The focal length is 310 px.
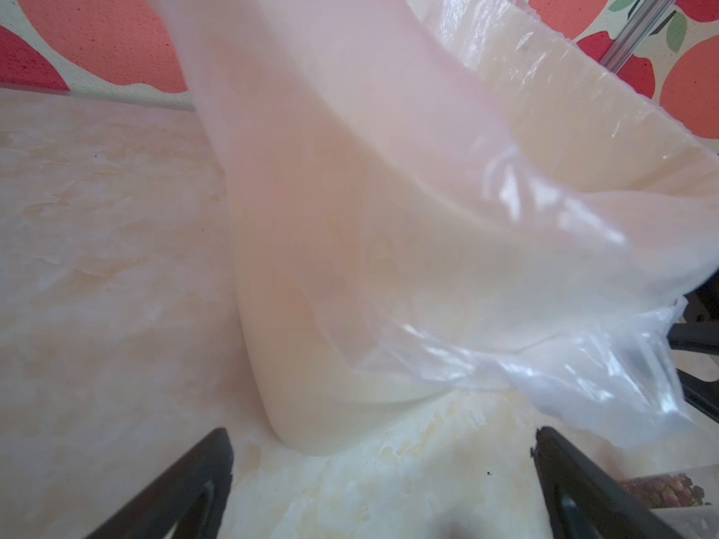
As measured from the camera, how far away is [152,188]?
36.3cm

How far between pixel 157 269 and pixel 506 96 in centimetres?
33.0

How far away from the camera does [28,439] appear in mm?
222

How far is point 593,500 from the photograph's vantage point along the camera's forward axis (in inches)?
2.57

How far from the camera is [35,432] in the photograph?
22.5 centimetres

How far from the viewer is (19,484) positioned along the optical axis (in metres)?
0.210

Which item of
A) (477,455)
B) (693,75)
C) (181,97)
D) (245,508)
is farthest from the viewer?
(693,75)

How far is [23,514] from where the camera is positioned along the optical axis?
20.3cm

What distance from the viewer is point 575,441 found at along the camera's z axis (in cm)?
32.8

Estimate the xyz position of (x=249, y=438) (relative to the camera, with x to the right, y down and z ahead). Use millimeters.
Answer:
(-85, 124, 253)

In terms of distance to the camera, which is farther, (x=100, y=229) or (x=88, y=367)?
(x=100, y=229)

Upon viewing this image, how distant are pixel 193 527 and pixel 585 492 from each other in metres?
0.097

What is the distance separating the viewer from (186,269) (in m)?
0.319

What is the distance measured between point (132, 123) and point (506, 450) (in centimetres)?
55.8

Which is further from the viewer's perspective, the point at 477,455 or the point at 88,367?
the point at 477,455

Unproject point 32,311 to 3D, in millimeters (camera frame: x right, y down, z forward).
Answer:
(-254, 30, 264)

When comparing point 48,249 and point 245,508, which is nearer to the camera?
point 245,508

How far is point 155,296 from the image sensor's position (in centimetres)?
29.6

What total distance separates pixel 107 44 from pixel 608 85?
0.545 meters

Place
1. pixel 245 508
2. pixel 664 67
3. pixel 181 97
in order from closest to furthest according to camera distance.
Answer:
pixel 245 508 → pixel 181 97 → pixel 664 67

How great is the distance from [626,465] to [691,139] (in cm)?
35.3

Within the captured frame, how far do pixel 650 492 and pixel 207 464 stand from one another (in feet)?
1.281

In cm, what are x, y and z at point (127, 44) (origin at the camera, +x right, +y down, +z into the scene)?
(-29.3, -26.9, 41.6)
